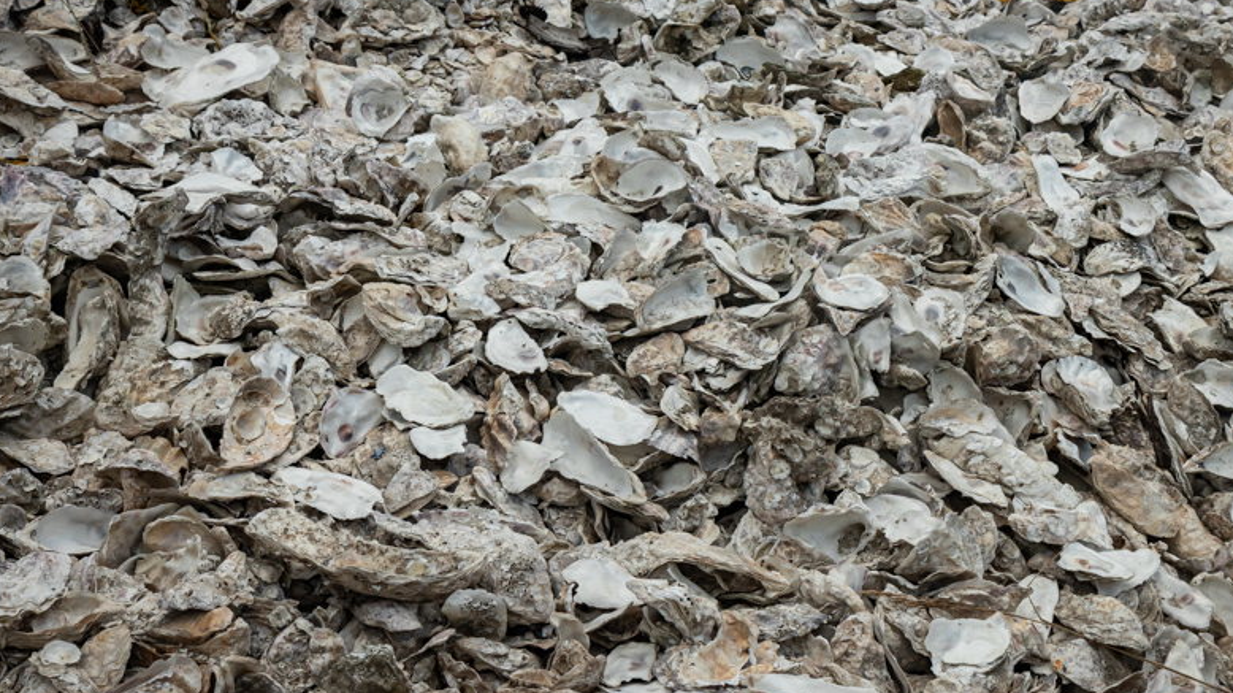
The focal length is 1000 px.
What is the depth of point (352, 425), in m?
2.092
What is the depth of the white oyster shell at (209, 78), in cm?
292.4
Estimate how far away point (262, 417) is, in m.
2.014
